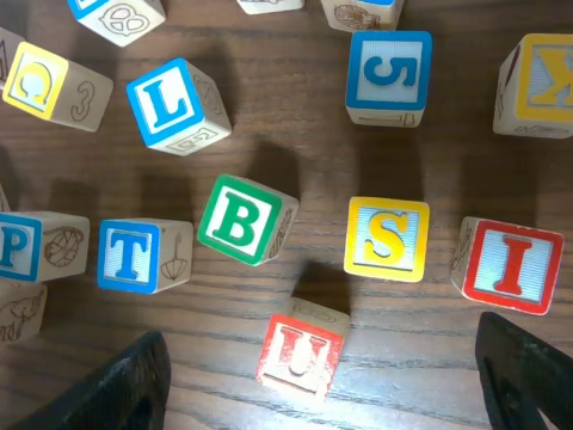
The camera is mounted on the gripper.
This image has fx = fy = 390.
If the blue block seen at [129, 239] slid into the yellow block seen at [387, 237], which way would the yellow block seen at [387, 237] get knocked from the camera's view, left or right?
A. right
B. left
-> A.
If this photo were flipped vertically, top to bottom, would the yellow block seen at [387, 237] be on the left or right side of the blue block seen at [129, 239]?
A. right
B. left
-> A.
